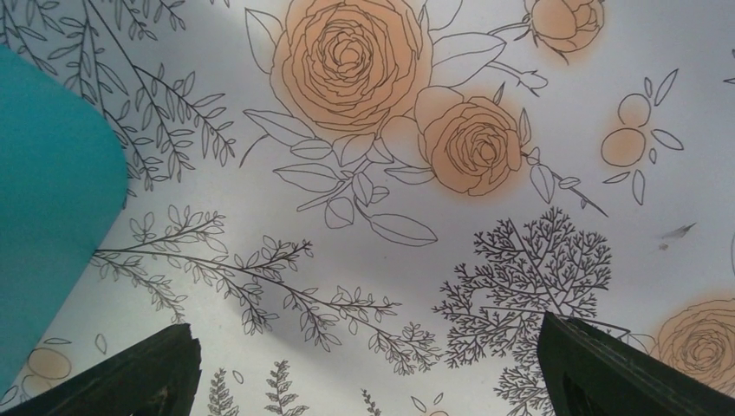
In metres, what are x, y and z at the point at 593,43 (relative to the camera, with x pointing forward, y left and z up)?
(0.098, -0.059, 0.044)

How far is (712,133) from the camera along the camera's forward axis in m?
0.10

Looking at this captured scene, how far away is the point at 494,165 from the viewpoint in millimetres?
105

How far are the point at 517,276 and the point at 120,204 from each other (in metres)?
0.12

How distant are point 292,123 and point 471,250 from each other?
0.06m

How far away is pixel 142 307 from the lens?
0.11 metres

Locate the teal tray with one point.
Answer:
[52,191]

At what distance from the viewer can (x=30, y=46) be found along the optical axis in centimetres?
9.4

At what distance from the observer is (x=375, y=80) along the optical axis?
9.8cm

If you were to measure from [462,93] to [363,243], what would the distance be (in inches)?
1.97

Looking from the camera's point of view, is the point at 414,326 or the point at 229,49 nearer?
the point at 229,49

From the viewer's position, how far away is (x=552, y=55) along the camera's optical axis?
0.10 m

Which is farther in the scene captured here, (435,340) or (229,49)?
(435,340)

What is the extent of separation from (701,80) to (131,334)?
180 millimetres

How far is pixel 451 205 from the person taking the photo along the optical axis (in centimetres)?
10.7

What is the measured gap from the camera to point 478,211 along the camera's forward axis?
108 mm

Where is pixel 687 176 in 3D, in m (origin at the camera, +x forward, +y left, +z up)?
(0.107, -0.092, 0.010)
